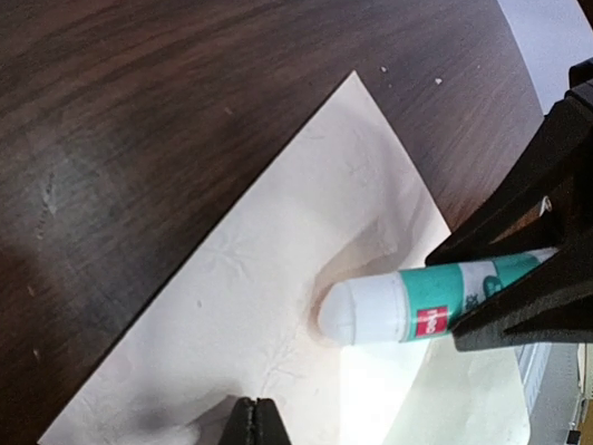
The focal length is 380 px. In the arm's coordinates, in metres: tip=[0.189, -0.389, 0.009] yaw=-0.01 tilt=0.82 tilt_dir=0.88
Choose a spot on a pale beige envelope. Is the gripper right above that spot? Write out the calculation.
Pale beige envelope: at (342, 208)
Going straight down, the gripper lands at: (247, 411)
Gap right in the image ≈ 0.037 m
Gap up in the image ≈ 0.062 m
Image right, in the arm's axes = (cos(yaw), sin(yaw)) = (cos(-0.01), sin(-0.01)) = (1.000, -0.010)
Image up, in the arm's axes = (-sin(yaw), cos(yaw)) = (0.010, 1.000)
Move = gap right * image right + gap up * image up = 0.037 * (1.000, -0.010) + 0.062 * (0.010, 1.000) = (0.038, 0.062) m
Goal = tip + move = (0.189, -0.389) + (0.038, 0.062) = (0.227, -0.327) m
Distance to move = sqrt(0.038^2 + 0.062^2) = 0.073 m
Lined up (within 0.02 m)? 0.073 >= 0.02, so no
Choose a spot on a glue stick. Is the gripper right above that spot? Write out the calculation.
Glue stick: at (401, 306)
Going straight down, the gripper lands at: (247, 411)
Gap right in the image ≈ 0.035 m
Gap up in the image ≈ 0.029 m
Image right, in the arm's axes = (cos(yaw), sin(yaw)) = (cos(-0.01), sin(-0.01)) = (1.000, -0.010)
Image up, in the arm's axes = (-sin(yaw), cos(yaw)) = (0.010, 1.000)
Move = gap right * image right + gap up * image up = 0.035 * (1.000, -0.010) + 0.029 * (0.010, 1.000) = (0.035, 0.029) m
Goal = tip + move = (0.189, -0.389) + (0.035, 0.029) = (0.224, -0.360) m
Distance to move = sqrt(0.035^2 + 0.029^2) = 0.045 m
Lined up (within 0.02 m)? 0.045 >= 0.02, so no
